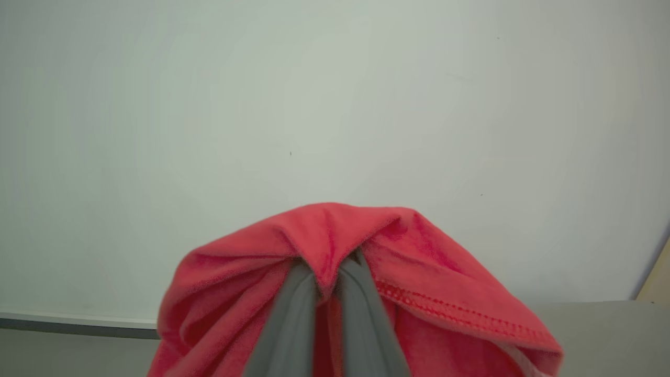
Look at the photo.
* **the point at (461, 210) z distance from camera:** 70 cm
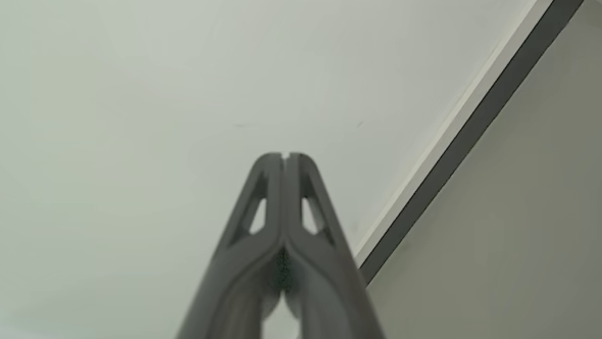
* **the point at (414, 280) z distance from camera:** 88 cm
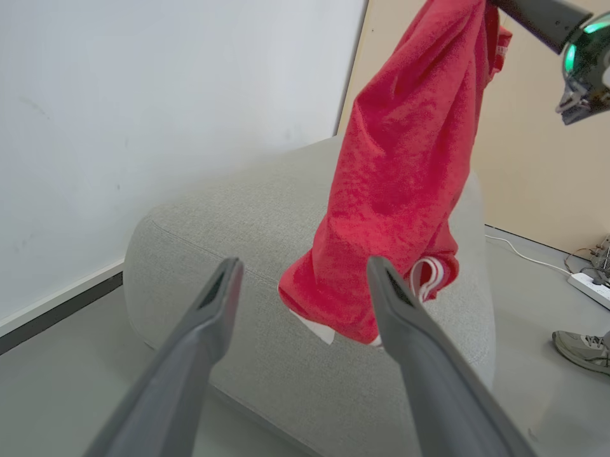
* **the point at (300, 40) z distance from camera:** 107 cm
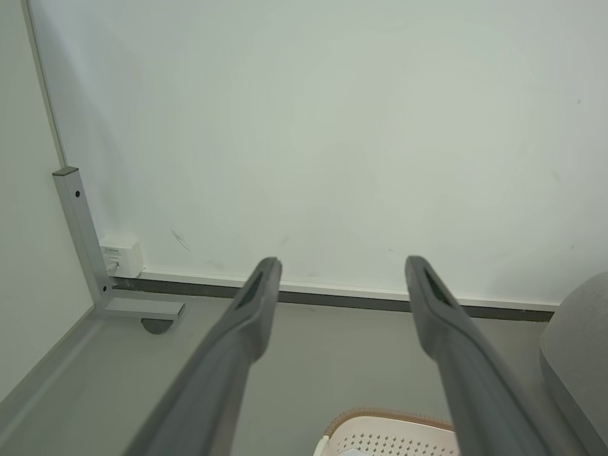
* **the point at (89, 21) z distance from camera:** 62 cm
